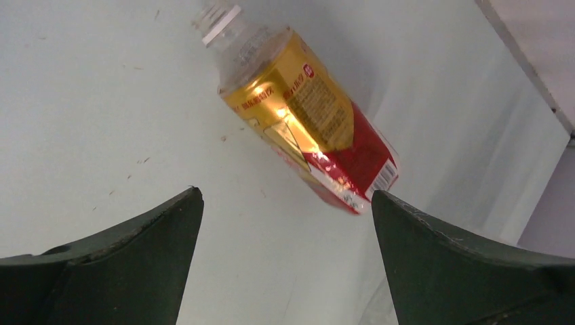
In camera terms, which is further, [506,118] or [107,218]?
[506,118]

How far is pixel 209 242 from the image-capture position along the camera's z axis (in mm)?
242

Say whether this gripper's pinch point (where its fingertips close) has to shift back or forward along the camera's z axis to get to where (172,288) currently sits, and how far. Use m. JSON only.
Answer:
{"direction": "back", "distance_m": 0.025}

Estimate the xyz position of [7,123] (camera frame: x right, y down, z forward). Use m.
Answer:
(-0.161, -0.023, 0.165)

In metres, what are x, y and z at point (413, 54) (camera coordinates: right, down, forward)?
(0.127, -0.111, 0.296)

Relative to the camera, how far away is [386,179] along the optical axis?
0.729ft

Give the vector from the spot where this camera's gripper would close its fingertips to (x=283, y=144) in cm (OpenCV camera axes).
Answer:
(-0.2, -3.0, 4.6)

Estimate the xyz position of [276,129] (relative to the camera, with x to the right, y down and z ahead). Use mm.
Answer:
(-8, -21, 186)

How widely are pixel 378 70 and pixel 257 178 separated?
0.509ft

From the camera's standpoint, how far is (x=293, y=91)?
0.175 m

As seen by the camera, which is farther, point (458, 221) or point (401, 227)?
point (458, 221)

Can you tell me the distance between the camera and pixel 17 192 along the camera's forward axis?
0.175 m

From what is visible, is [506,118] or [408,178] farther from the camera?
[506,118]

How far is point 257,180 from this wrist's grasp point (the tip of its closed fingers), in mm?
102

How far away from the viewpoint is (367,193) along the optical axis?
0.216m

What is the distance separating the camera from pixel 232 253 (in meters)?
0.255

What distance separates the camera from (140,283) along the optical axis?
0.321ft

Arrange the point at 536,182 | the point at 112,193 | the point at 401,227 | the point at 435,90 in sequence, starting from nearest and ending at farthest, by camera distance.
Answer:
the point at 401,227, the point at 112,193, the point at 435,90, the point at 536,182

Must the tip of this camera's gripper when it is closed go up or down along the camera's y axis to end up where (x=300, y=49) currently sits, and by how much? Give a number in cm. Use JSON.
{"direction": "up", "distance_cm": 8.6}

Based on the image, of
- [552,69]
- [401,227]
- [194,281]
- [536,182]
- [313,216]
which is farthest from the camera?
[536,182]

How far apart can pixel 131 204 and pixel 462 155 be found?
15.05 inches

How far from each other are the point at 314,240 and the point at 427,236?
21.3 cm

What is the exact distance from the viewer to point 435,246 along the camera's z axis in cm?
8.4

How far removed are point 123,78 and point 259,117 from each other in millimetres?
91

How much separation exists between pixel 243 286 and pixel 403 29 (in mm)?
288

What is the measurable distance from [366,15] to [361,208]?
0.170 metres

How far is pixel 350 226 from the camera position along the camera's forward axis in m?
0.314
